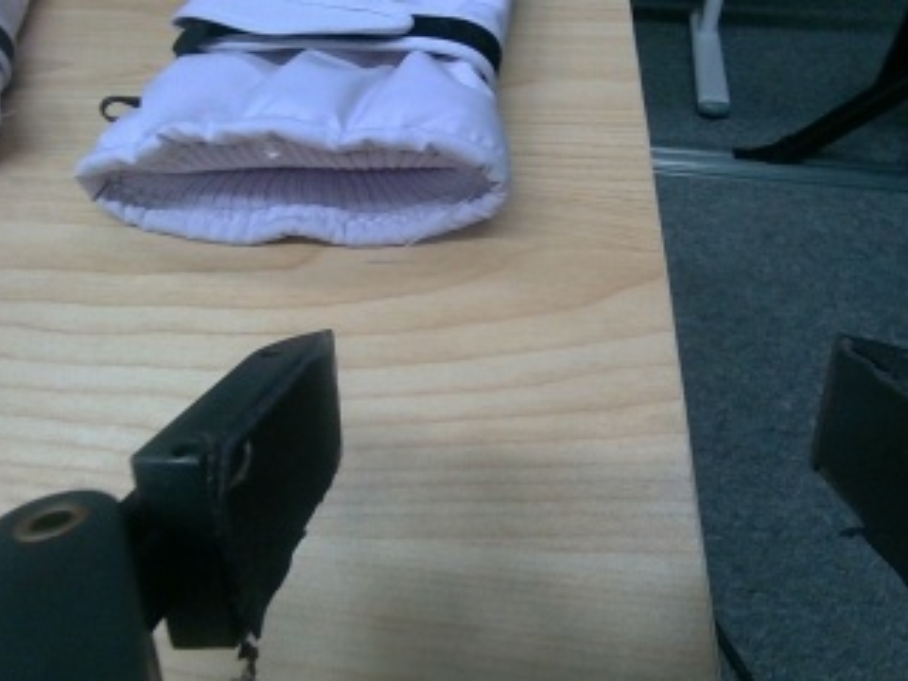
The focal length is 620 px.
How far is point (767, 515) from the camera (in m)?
0.772
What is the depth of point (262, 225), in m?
0.172
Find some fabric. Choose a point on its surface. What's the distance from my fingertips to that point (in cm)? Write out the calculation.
Where the fingertips would meet: pixel (564, 376), depth ≈ 11.2 cm
Fabric: pixel (313, 131), depth ≈ 15.2 cm
Ahead = object depth − fingertip depth = 15.2 − 11.2 = 4.0 cm
Right of the fingertips ≈ -5.9 cm
Down from the fingertips ≈ -5.8 cm
Total distance = √(ahead² + right² + down²) = √(4.0² + (-5.9)² + (-5.8)²) = 9.2 cm
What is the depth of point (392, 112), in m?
0.159
